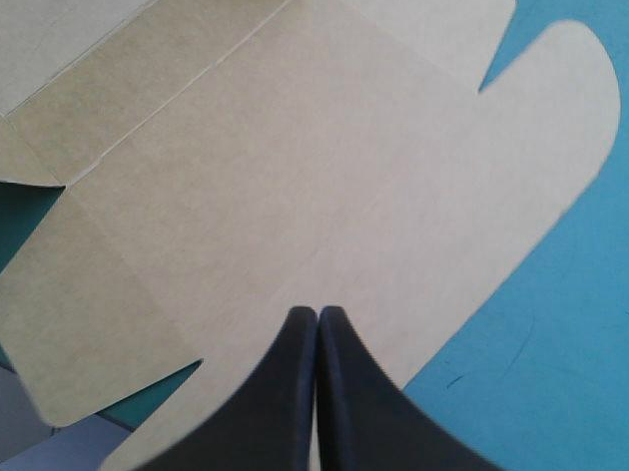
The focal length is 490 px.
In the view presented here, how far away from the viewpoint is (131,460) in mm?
311

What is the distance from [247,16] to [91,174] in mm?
184

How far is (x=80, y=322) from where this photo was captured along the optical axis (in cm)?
34.2

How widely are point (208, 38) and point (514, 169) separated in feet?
0.88

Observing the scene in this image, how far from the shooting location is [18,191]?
0.38m

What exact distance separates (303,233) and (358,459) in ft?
0.94

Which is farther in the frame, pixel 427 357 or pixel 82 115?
pixel 82 115

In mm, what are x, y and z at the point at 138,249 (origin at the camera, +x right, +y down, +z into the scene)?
(-126, 10, 355)

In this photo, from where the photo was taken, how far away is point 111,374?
1.077 ft

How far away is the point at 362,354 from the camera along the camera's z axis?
0.316ft

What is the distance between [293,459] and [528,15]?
428 mm

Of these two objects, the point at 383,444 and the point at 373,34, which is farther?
the point at 373,34

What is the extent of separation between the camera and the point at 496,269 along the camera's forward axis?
329mm

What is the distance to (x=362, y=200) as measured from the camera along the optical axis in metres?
0.35

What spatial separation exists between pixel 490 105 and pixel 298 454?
0.36 meters

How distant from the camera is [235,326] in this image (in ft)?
1.08

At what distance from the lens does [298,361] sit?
0.303ft

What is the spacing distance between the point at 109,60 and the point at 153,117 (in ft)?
0.23

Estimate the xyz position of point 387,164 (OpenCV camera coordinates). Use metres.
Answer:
(0.054, -0.052, 0.359)

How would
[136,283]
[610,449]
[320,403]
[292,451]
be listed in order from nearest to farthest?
[292,451] → [320,403] → [610,449] → [136,283]

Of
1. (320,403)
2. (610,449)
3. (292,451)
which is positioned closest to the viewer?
(292,451)

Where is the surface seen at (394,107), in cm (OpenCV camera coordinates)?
(6.2, -9.9, 37.5)
